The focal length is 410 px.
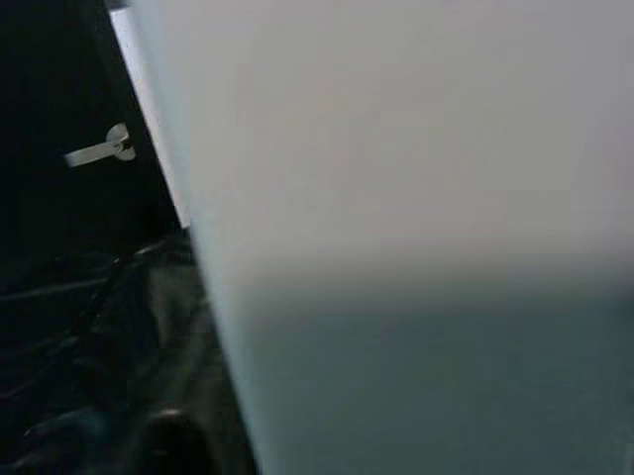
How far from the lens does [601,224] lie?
39 millimetres

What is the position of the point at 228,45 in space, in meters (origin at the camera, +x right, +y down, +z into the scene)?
(-0.009, -0.019, 0.040)

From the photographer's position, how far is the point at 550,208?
40mm

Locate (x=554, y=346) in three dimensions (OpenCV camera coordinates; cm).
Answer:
(2.6, 1.2, 4.5)

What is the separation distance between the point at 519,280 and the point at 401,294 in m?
0.039

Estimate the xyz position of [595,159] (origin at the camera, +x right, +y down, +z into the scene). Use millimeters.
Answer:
(25, -7, 37)

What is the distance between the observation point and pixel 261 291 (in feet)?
0.175

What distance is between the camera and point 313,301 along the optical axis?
0.171ft

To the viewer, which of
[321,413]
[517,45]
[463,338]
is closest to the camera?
[517,45]

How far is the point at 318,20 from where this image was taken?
3.7cm

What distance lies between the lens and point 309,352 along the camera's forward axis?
5.5cm

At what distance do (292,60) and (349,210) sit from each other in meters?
0.017

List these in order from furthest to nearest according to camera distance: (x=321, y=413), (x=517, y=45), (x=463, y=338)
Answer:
(x=463, y=338)
(x=321, y=413)
(x=517, y=45)

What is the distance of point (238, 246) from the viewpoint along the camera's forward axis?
0.171 ft

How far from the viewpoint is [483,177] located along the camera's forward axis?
40 millimetres

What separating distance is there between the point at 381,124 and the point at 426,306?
0.054m

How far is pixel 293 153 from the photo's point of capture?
0.147 ft

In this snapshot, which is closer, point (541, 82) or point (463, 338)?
point (541, 82)

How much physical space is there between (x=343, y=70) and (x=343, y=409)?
4.7 cm

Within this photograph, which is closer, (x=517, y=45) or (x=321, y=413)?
(x=517, y=45)

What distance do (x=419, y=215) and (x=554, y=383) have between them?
1.02 inches
